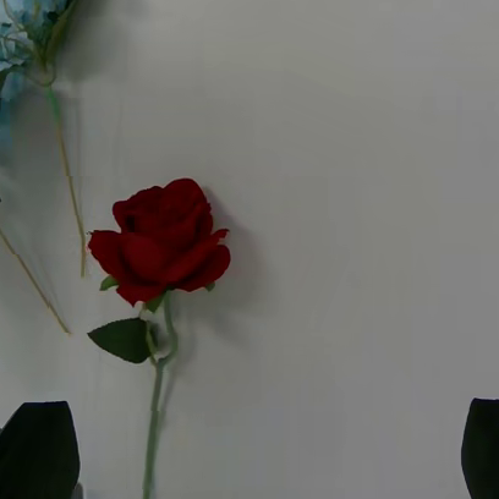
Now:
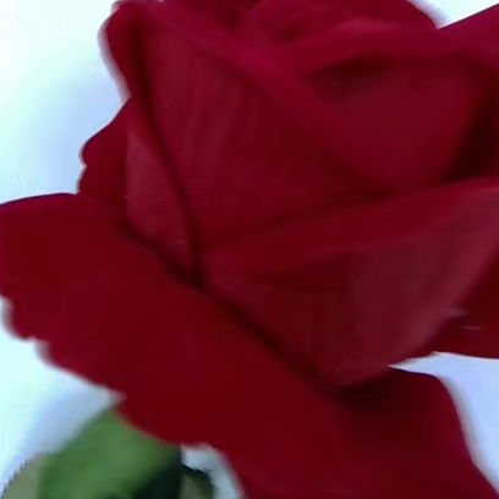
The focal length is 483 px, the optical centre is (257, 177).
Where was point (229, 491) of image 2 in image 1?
[192, 344]
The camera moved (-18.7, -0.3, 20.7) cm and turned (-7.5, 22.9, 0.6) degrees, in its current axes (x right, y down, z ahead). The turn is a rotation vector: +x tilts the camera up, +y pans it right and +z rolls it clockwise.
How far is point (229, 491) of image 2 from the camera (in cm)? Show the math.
Match in image 1: (192, 344)
Lens distortion: small
Without the rotation = (192, 344) rotated by (7.5, -22.9, -0.6) degrees = (-19, 296)
Disparity in x = -19 - 229 = -248 px
Pixels from centre = -19 - 257 = -276 px
Depth = (focal length · move right - pixels from centre · move ahead) / disparity = (483 · (-18.7) - (-276) · 20.7) / (-248) = (-9032.1 - (-5713.2)) / (-248) = -3318.9 / (-248) = 13.4 cm
